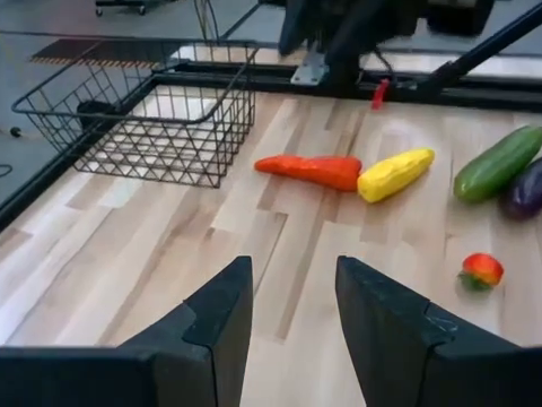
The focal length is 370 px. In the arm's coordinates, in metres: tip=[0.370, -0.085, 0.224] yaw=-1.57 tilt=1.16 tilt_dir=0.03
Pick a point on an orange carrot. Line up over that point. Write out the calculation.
Orange carrot: at (332, 171)
Where the gripper would land: below the picture
Offset right in the picture ≈ 0.061 m
Offset up in the picture ≈ 0.291 m
Picture right, in the arm's axes = (cos(yaw), sin(yaw)) = (cos(-1.57), sin(-1.57)) = (0.001, -1.000)
Picture up, in the arm's axes = (-sin(yaw), cos(yaw)) = (1.000, 0.001)
Move = offset right * picture right + offset up * picture up = 0.061 * (0.001, -1.000) + 0.291 * (1.000, 0.001) = (0.291, -0.061) m
Target = tip + move = (0.370, -0.085) + (0.291, -0.061) = (0.661, -0.146) m
Distance to move = sqrt(0.291^2 + (-0.061)^2) = 0.297 m
Lined up already (within 0.02 m)? 0.297 >= 0.02, so no
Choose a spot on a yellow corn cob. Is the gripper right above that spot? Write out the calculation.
Yellow corn cob: at (395, 171)
Where the gripper would land: below the picture
Offset right in the picture ≈ 0.133 m
Offset up in the picture ≈ 0.275 m
Picture right, in the arm's axes = (cos(yaw), sin(yaw)) = (cos(-1.57), sin(-1.57)) = (0.001, -1.000)
Picture up, in the arm's axes = (-sin(yaw), cos(yaw)) = (1.000, 0.001)
Move = offset right * picture right + offset up * picture up = 0.133 * (0.001, -1.000) + 0.275 * (1.000, 0.001) = (0.275, -0.133) m
Target = tip + move = (0.370, -0.085) + (0.275, -0.133) = (0.645, -0.218) m
Distance to move = sqrt(0.275^2 + (-0.133)^2) = 0.305 m
Lined up (within 0.02 m)? 0.305 >= 0.02, so no
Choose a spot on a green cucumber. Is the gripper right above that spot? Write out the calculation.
Green cucumber: at (486, 175)
Where the gripper would land: below the picture
Offset right in the picture ≈ 0.228 m
Offset up in the picture ≈ 0.255 m
Picture right, in the arm's axes = (cos(yaw), sin(yaw)) = (cos(-1.57), sin(-1.57)) = (0.001, -1.000)
Picture up, in the arm's axes = (-sin(yaw), cos(yaw)) = (1.000, 0.001)
Move = offset right * picture right + offset up * picture up = 0.228 * (0.001, -1.000) + 0.255 * (1.000, 0.001) = (0.255, -0.228) m
Target = tip + move = (0.370, -0.085) + (0.255, -0.228) = (0.625, -0.313) m
Distance to move = sqrt(0.255^2 + (-0.228)^2) = 0.342 m
Lined up (within 0.02 m)? 0.342 >= 0.02, so no
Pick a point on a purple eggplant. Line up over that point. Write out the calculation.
Purple eggplant: at (525, 197)
Where the gripper would land: below the picture
Offset right in the picture ≈ 0.256 m
Offset up in the picture ≈ 0.221 m
Picture right, in the arm's axes = (cos(yaw), sin(yaw)) = (cos(-1.57), sin(-1.57)) = (0.001, -1.000)
Picture up, in the arm's axes = (-sin(yaw), cos(yaw)) = (1.000, 0.001)
Move = offset right * picture right + offset up * picture up = 0.256 * (0.001, -1.000) + 0.221 * (1.000, 0.001) = (0.221, -0.256) m
Target = tip + move = (0.370, -0.085) + (0.221, -0.256) = (0.591, -0.341) m
Distance to move = sqrt(0.221^2 + (-0.256)^2) = 0.338 m
Lined up already (within 0.02 m)? 0.338 >= 0.02, so no
